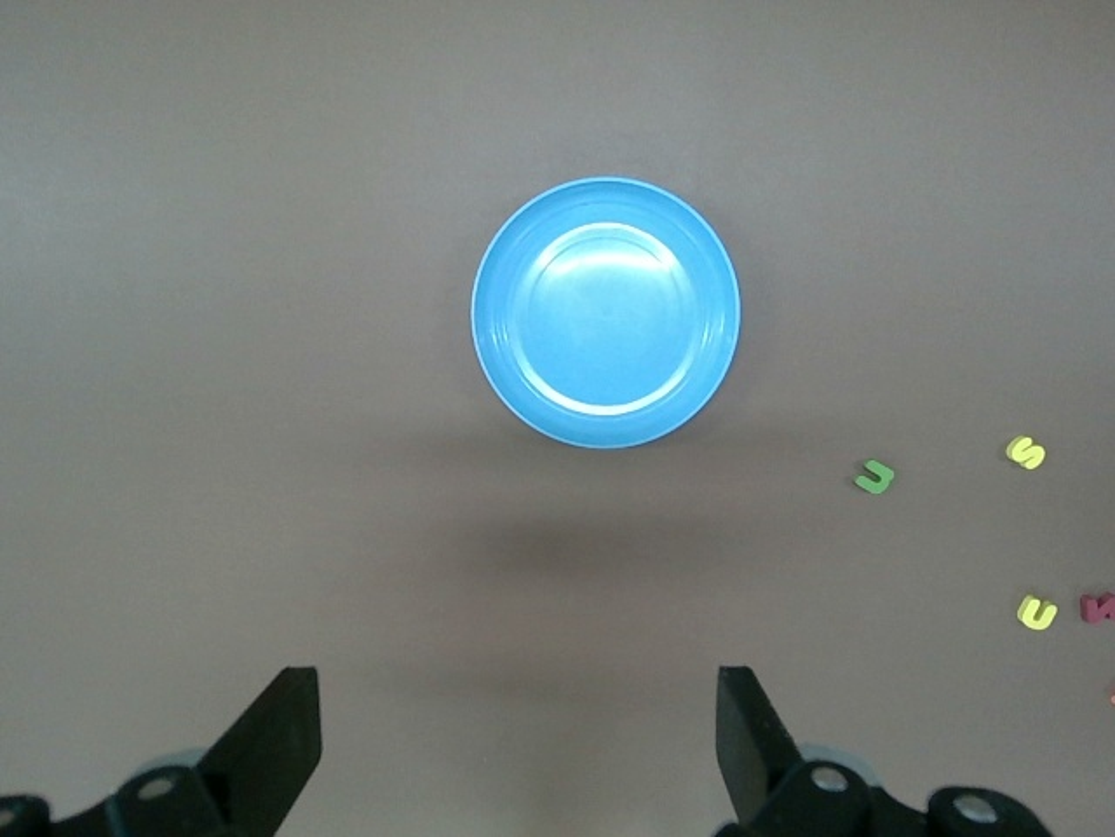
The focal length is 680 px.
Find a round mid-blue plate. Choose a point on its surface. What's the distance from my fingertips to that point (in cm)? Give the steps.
Where the fingertips would meet: at (520, 681), depth ≈ 16.4 cm
Round mid-blue plate: at (605, 295), depth ≈ 51.1 cm
Ahead = object depth − fingertip depth = 51.1 − 16.4 = 34.7 cm
Right of the fingertips ≈ 4.2 cm
Down from the fingertips ≈ -16.1 cm
Straight-line distance = √(ahead² + right² + down²) = √(34.7² + 4.2² + (-16.1)²) = 38.5 cm
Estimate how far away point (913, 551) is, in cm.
54.0
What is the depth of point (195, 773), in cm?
10.9
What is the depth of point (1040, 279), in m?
0.495
